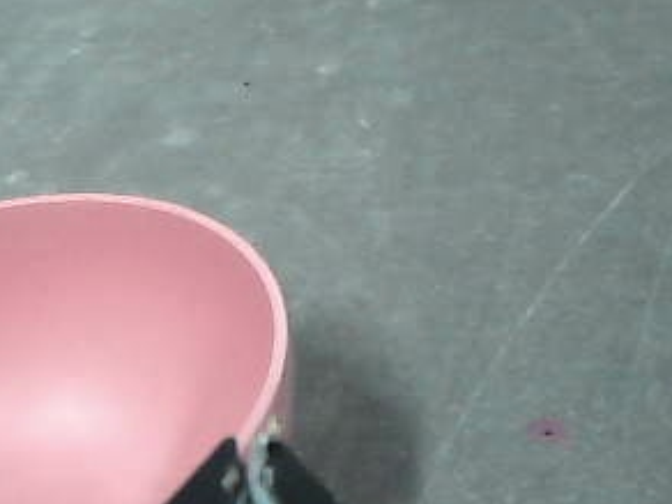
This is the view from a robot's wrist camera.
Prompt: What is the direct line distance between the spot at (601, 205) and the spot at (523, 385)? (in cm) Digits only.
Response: 10.0

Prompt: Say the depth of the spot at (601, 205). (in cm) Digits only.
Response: 38.2

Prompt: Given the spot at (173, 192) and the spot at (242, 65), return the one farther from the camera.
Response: spot at (242, 65)

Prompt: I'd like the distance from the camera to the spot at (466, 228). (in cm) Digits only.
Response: 38.0

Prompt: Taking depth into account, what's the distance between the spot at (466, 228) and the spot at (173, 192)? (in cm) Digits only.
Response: 12.4

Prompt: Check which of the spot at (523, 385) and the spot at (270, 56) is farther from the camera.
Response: spot at (270, 56)

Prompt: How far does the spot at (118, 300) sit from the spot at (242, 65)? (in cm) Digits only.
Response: 28.1

